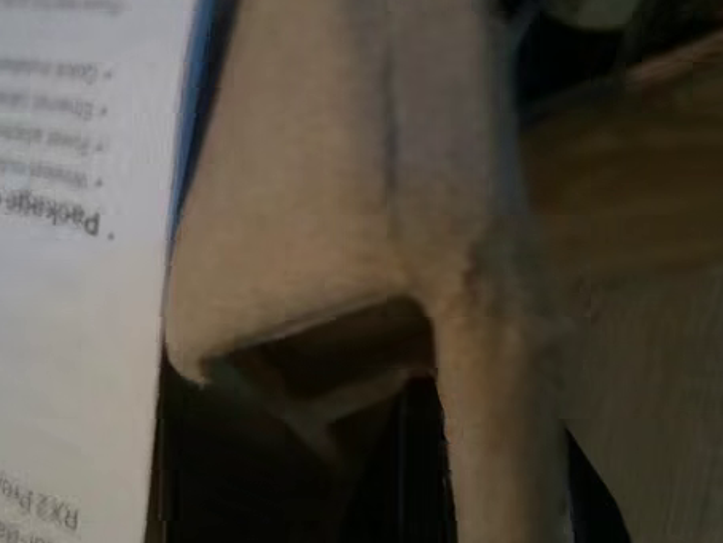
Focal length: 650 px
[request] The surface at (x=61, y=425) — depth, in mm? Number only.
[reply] 100
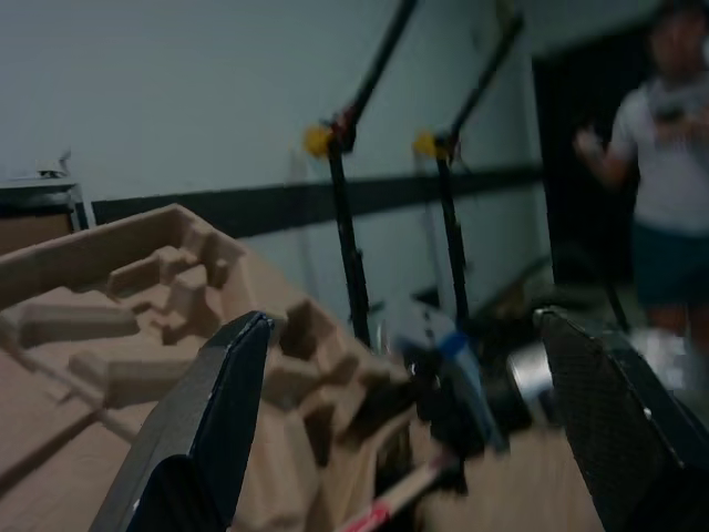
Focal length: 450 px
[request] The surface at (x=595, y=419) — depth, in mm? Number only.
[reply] 82
